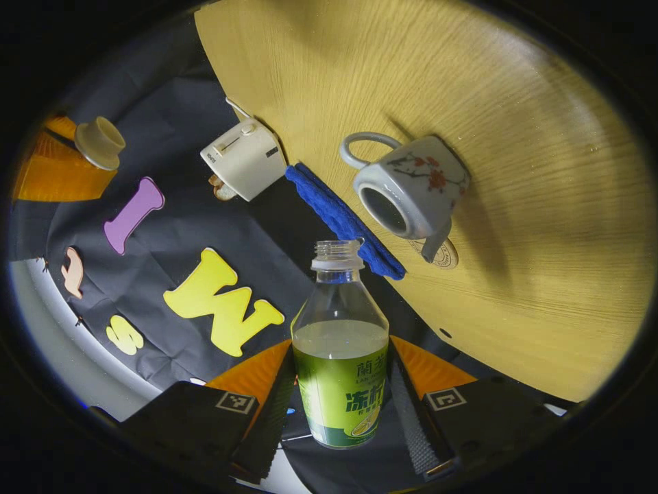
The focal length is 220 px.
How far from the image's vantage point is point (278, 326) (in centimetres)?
61.2

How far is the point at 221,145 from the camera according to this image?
1.158ft

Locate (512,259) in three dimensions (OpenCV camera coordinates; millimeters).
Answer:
(148, 11, 131)

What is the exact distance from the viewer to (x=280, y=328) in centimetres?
61.4

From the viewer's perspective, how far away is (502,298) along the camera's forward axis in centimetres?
17.7

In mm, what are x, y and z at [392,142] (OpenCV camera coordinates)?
(41, -78, 125)

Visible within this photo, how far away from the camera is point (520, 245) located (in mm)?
114

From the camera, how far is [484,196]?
11.7 cm

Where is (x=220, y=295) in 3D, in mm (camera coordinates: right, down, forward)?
(-323, 160, 578)

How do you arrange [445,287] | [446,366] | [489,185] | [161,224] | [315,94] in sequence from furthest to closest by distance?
[161,224]
[445,287]
[315,94]
[489,185]
[446,366]

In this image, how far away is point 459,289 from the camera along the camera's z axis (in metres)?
0.260

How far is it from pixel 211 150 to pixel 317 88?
300 mm

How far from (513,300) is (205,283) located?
2.276ft

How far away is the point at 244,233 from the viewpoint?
57.3 cm

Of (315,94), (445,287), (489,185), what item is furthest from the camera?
(445,287)

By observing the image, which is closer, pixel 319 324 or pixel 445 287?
pixel 319 324

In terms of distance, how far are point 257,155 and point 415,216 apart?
0.380 meters

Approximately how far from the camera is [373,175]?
106 millimetres

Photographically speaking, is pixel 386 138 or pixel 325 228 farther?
pixel 325 228

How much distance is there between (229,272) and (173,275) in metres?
0.205

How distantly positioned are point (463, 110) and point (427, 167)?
1.80 inches

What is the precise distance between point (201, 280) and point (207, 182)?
0.328 meters

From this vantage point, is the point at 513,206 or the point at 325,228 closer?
the point at 513,206
